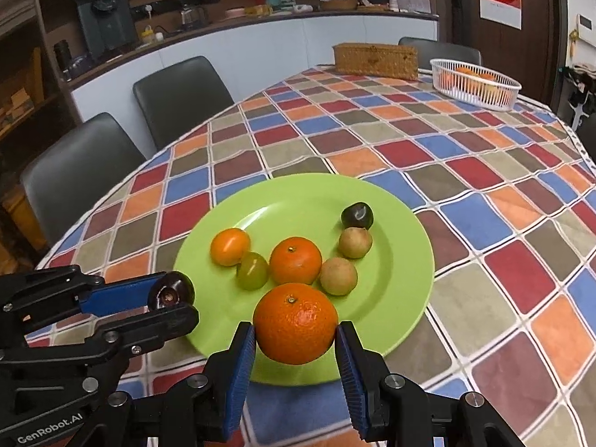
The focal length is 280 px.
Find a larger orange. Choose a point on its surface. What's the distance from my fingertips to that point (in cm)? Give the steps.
Where the fingertips would meet: at (297, 330), depth ~ 12.9 cm
Larger orange: at (294, 317), depth ~ 11.1 cm
Forward = object depth - fingertip depth = 11.1 - 12.9 = -1.8 cm
Right of the fingertips ~ -0.1 cm
Down from the fingertips ~ -1.1 cm
Total distance = sqrt(forward**2 + right**2 + down**2) = sqrt((-1.8)**2 + (-0.1)**2 + (-1.1)**2) = 2.1 cm
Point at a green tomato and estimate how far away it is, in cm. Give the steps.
Location: (252, 272)
Edges: (252, 252), (252, 290)
Size in pixels = 290 - 252 = 38 px
True size ~ 3.0 cm
Depth = focal length * true size / size in pixels = 280 * 3.0 / 38 = 22.1 cm
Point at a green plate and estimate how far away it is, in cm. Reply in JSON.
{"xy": [389, 298], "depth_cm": 18.9}
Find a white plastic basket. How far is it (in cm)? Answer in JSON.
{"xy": [496, 94], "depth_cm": 44.6}
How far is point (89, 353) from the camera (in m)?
0.08
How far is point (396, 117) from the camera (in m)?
0.43
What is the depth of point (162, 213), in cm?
32.8
